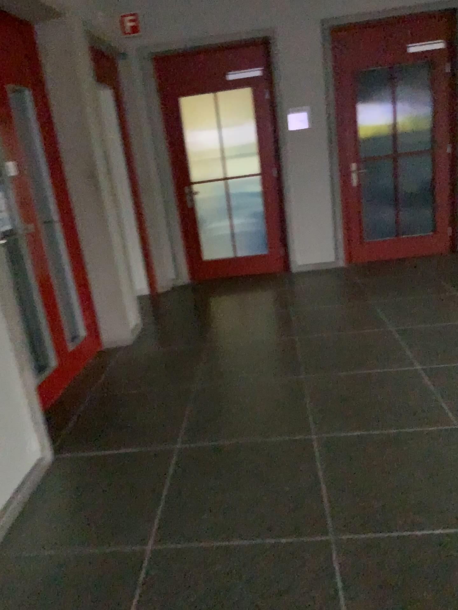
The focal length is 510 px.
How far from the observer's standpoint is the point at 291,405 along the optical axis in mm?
2850

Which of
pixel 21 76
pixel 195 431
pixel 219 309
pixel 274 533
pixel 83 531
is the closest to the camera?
pixel 274 533

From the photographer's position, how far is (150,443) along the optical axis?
2646 millimetres

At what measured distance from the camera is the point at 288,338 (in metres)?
3.78

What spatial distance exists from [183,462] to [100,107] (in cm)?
302

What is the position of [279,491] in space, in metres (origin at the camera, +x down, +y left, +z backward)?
(0.81, -0.22, -2.16)

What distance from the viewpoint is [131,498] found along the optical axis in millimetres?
2236

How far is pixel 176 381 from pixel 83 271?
1.22 metres

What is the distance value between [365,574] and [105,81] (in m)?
4.28

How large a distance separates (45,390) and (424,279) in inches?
136

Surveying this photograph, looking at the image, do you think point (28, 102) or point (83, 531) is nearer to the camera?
point (83, 531)

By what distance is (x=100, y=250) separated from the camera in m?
3.92

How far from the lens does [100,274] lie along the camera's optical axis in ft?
13.0

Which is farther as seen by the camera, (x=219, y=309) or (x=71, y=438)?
(x=219, y=309)

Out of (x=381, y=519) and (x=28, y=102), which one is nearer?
(x=381, y=519)

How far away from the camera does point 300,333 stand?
3838 mm

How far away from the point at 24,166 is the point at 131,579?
8.07ft

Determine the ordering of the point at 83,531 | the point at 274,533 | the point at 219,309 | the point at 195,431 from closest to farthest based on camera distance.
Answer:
the point at 274,533 → the point at 83,531 → the point at 195,431 → the point at 219,309

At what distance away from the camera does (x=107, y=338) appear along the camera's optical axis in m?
4.09

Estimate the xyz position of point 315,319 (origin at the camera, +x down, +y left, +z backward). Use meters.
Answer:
(0.17, -0.70, -4.09)

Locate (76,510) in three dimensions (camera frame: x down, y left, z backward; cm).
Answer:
(91, 65, -220)

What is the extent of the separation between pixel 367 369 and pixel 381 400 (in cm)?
40

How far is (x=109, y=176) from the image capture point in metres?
4.22
